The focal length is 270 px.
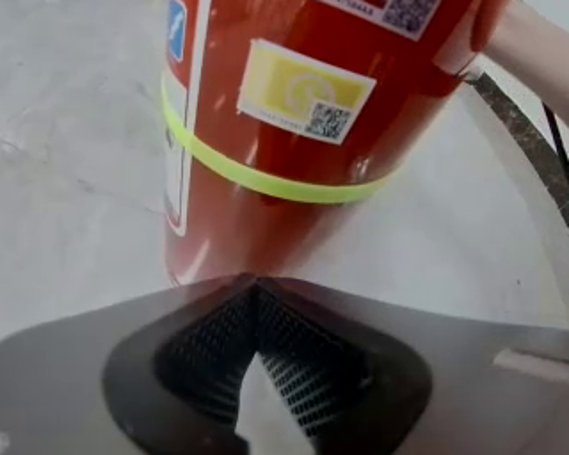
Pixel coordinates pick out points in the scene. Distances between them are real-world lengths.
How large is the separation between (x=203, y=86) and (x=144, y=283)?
232 mm

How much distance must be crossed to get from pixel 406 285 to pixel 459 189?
0.296 meters

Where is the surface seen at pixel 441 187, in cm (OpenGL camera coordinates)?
(30.8, 6.3, -49.3)

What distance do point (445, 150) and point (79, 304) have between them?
28.64 inches

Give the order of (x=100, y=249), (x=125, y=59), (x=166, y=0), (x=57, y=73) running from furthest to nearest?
(x=166, y=0) > (x=125, y=59) > (x=57, y=73) > (x=100, y=249)

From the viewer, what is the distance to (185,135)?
93mm

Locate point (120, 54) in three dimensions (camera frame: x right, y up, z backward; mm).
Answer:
(-340, 341, -408)

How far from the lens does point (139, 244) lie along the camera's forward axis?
265 mm

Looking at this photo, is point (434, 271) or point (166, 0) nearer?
point (434, 271)

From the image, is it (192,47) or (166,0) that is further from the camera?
(166,0)

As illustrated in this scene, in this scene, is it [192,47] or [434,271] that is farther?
[434,271]

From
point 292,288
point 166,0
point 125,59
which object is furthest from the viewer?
point 166,0

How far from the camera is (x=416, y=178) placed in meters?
0.480

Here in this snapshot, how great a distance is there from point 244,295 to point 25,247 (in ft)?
0.881

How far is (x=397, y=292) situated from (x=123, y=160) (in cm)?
38.7

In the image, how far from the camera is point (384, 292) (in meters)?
0.337

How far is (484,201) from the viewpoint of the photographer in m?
0.526

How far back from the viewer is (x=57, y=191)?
25.1 cm

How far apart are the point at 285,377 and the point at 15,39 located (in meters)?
0.789

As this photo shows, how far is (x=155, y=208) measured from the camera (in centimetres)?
29.0

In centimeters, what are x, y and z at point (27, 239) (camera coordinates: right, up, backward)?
(-26.5, -3.1, -21.7)

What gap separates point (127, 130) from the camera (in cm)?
32.6

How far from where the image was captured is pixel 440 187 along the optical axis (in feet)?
1.612
